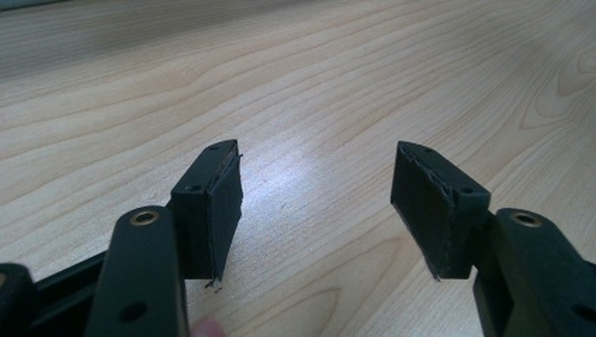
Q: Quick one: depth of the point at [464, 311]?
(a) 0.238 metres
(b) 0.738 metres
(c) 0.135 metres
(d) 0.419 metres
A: c
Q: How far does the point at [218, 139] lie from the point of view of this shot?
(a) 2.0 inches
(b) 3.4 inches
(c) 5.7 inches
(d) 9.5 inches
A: c
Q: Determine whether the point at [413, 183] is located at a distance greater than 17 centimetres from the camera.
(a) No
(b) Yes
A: a
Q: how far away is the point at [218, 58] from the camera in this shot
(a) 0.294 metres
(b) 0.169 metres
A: b
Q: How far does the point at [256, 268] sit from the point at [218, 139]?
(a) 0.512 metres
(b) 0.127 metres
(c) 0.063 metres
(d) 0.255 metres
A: c
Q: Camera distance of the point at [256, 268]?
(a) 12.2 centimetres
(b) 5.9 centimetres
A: a
